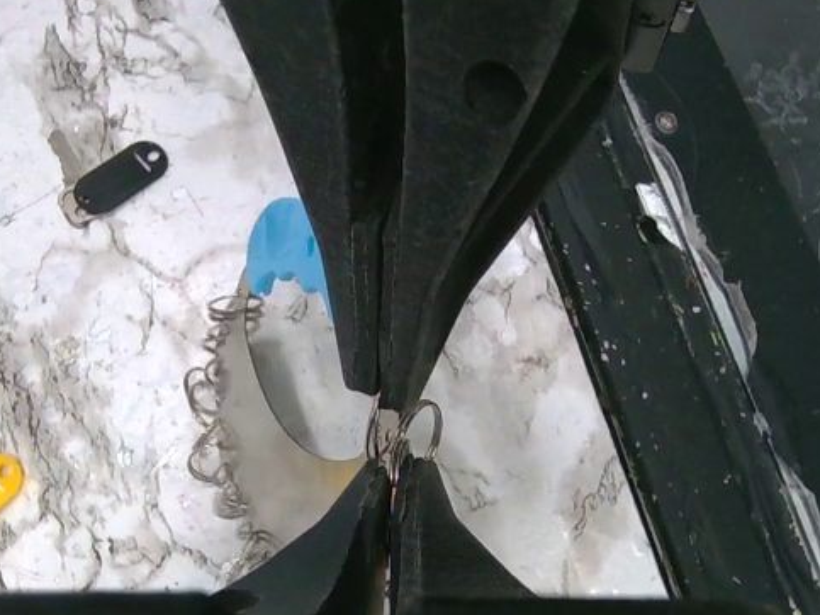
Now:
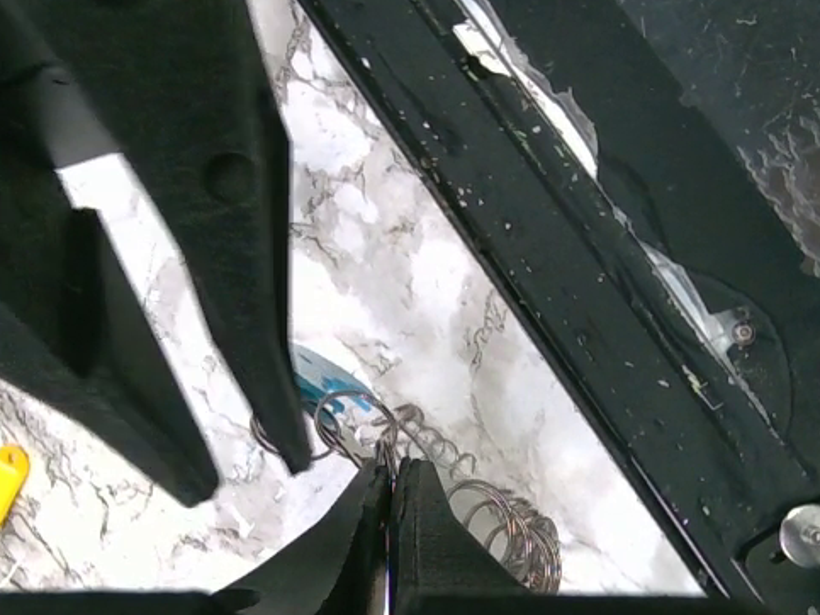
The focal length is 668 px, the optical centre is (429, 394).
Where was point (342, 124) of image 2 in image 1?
hidden
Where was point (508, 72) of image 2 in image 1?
[681, 245]
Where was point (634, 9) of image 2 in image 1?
[813, 230]
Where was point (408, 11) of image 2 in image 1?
[597, 154]
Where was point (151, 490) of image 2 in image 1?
[163, 561]
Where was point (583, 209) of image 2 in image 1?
[724, 404]
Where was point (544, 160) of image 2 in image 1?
[695, 342]
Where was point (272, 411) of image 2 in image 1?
moved
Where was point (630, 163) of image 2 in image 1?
[782, 375]
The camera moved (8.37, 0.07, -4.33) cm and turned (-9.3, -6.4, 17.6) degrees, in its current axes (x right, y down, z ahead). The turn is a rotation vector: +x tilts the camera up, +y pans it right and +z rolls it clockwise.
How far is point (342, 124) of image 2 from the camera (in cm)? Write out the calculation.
In image 1: hidden, so can't triangulate
Depth ≈ 34.9 cm
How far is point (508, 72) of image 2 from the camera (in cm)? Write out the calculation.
In image 1: (681, 245)
Lens distortion: small
Corrected for the turn = (681, 245) rotated by (9.3, 6.4, -17.6) degrees = (706, 26)
Shift in x = 706 − 508 = 198 px
Pixels from centre = 706 − 429 = 277 px
Depth = (focal length × move right − pixels from centre × move ahead) / shift = (668 × 8.37 − 277 × (-4.33)) / 198 = (5591.16 − (-1199.41)) / 198 = 6790.57 / 198 = 34.3 cm
